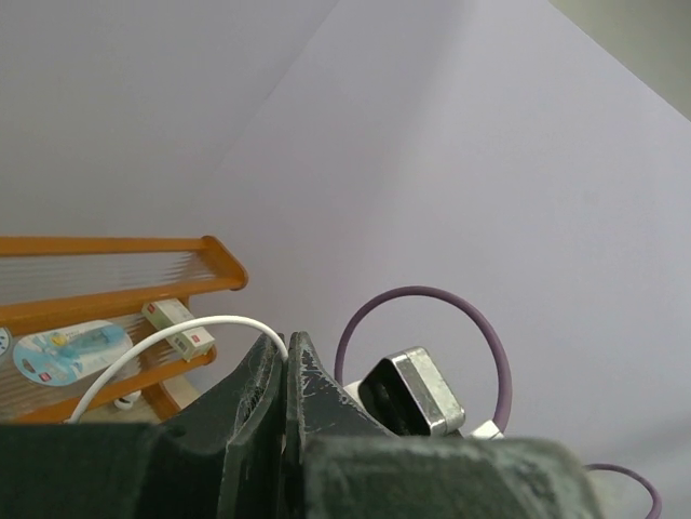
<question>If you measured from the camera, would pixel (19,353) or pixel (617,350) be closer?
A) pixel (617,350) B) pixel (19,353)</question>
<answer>B</answer>
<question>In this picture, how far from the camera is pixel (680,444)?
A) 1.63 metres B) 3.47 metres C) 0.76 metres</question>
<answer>C</answer>
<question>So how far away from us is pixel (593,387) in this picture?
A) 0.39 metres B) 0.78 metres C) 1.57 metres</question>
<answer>B</answer>
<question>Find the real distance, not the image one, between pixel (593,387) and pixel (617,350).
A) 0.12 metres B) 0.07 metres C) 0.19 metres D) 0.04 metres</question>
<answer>B</answer>
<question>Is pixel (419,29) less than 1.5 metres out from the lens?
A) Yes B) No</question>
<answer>A</answer>
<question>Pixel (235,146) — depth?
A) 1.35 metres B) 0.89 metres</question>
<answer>B</answer>
